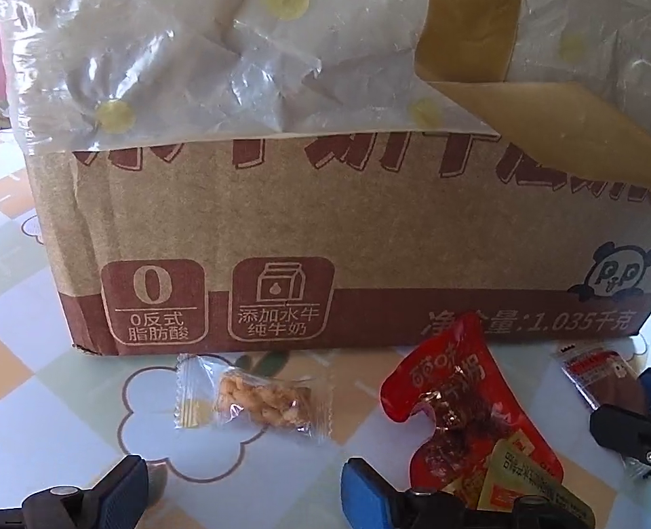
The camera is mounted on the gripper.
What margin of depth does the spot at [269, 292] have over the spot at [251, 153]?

37 mm

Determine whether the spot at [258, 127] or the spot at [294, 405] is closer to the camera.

The spot at [258, 127]

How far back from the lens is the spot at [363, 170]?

152 mm

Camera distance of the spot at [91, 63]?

112 mm

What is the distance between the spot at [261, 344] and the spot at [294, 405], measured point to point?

27 mm

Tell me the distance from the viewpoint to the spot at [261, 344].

195 mm

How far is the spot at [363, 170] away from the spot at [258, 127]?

37 mm

